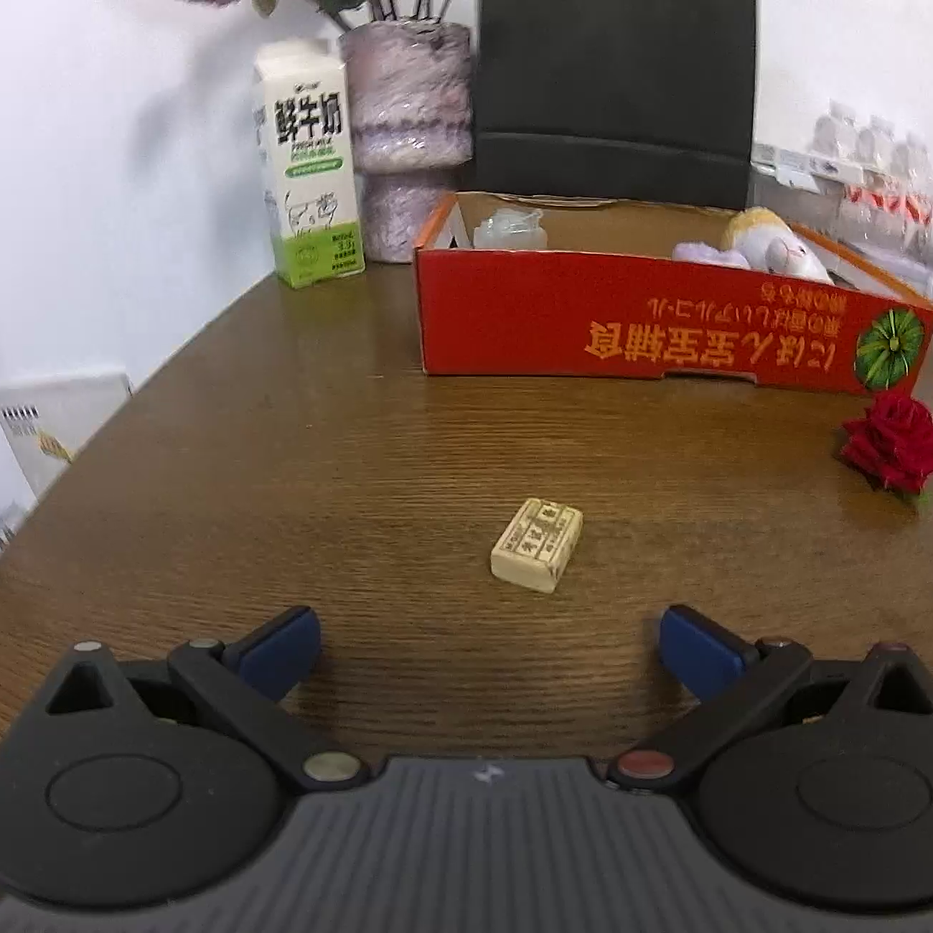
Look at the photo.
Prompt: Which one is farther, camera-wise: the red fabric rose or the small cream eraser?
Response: the red fabric rose

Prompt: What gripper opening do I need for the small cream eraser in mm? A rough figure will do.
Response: It measures about 23 millimetres.

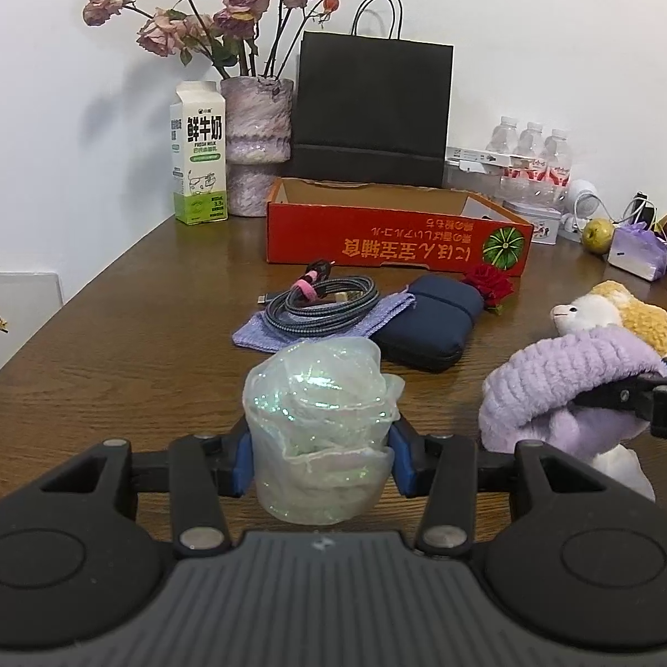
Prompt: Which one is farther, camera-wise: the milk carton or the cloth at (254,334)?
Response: the milk carton

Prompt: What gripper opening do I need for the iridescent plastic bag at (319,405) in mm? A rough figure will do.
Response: It measures about 41 millimetres.

